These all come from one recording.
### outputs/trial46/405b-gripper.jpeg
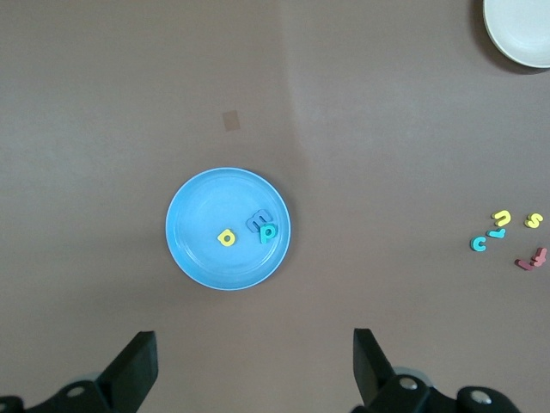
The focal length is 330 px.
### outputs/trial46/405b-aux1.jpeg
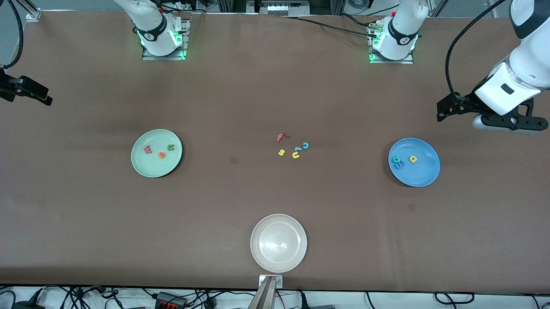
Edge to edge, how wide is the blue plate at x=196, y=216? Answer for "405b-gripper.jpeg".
7.8 inches

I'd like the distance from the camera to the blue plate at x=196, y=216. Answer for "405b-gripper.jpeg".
21.4 inches

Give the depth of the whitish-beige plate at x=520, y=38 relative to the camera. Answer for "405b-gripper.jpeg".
20.3 inches

